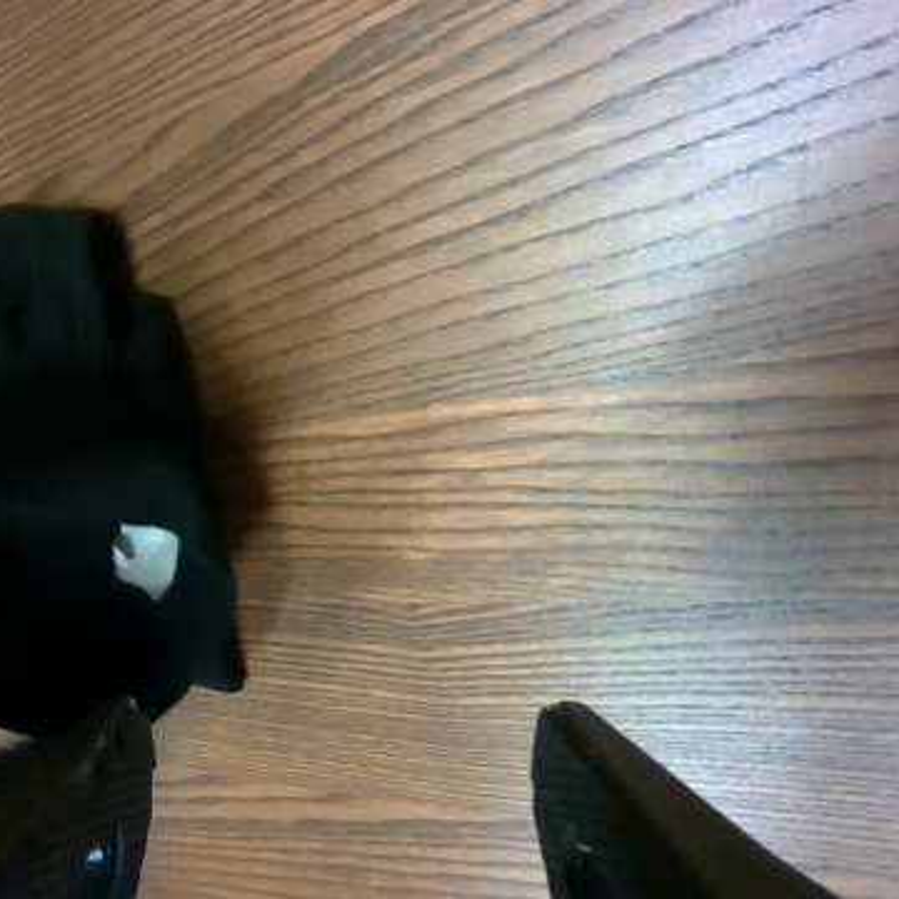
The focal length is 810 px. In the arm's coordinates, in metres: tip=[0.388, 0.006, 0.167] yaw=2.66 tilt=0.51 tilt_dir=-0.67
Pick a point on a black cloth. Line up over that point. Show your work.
Black cloth: pixel (6, 438)
Spot straight below the gripper: (630, 392)
Gap right in the picture ≈ -0.202 m
Gap up in the picture ≈ -0.030 m
Picture right, in the arm's axes = (cos(yaw), sin(yaw)) = (cos(2.66), sin(2.66)) = (-0.886, 0.463)
Picture up, in the arm's axes = (-sin(yaw), cos(yaw)) = (-0.463, -0.886)
Move = gap right * picture right + gap up * picture up = -0.202 * (-0.886, 0.463) + (-0.030) * (-0.463, -0.886) = (0.193, -0.067) m
Goal = tip + move = (0.388, 0.006) + (0.193, -0.067) = (0.581, -0.061) m
Length of the move = sqrt(0.193^2 + (-0.067)^2) = 0.204 m
Lined up before the move (within 0.02 m)? 0.204 >= 0.02, so no
